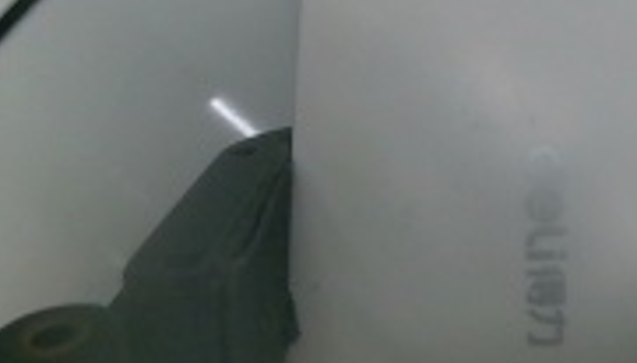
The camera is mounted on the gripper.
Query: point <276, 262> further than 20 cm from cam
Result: Nope.
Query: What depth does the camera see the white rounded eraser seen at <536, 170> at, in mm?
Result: 84 mm.
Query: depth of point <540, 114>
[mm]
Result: 84 mm.
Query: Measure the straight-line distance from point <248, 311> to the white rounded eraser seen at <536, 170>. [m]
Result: 0.034 m.
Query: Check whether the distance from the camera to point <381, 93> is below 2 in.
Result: Nope.
